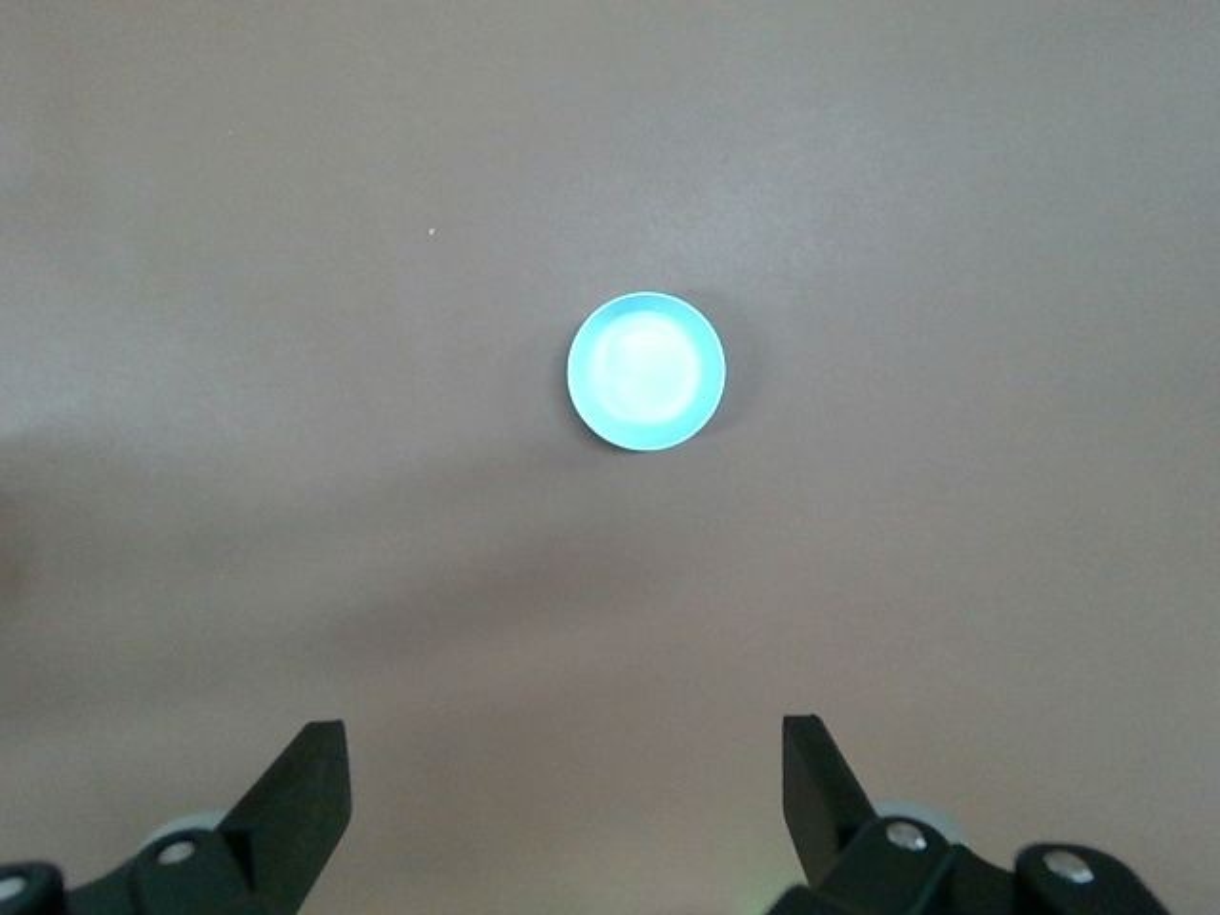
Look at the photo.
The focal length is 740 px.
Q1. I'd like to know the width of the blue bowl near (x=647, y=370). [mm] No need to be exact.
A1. approx. 125 mm

